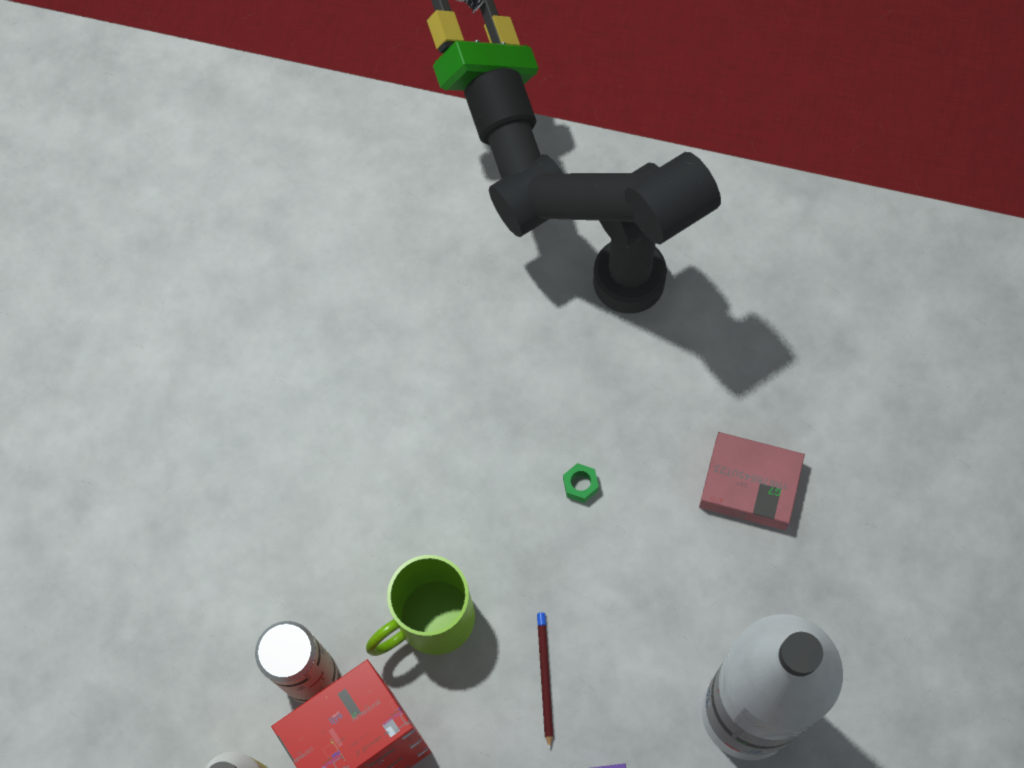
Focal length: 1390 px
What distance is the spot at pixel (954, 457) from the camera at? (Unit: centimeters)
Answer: approx. 138 cm
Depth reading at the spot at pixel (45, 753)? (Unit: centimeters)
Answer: approx. 131 cm
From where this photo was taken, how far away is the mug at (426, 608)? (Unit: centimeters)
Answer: approx. 134 cm
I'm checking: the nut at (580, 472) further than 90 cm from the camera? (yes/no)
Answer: yes
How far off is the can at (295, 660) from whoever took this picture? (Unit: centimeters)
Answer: approx. 119 cm
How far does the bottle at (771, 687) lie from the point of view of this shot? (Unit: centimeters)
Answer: approx. 104 cm
